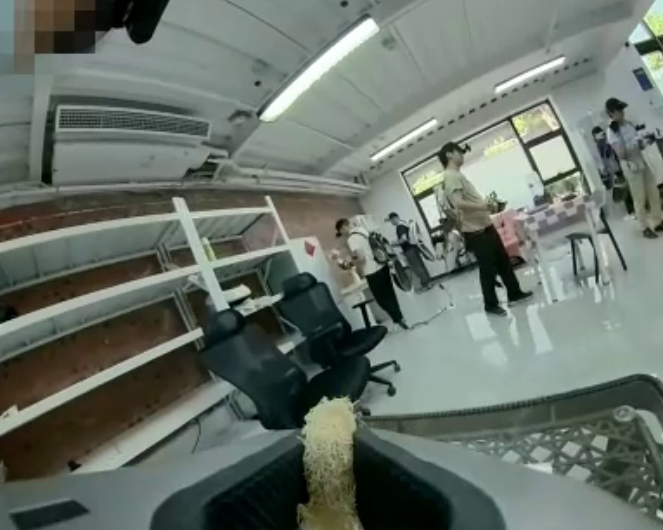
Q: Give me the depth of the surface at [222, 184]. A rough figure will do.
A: about 286cm
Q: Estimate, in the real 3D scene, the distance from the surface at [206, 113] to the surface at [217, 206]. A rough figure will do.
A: about 102cm
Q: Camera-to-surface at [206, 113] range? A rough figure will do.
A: about 225cm
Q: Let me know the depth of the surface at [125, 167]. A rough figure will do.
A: about 188cm
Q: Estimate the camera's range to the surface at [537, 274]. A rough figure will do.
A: about 246cm
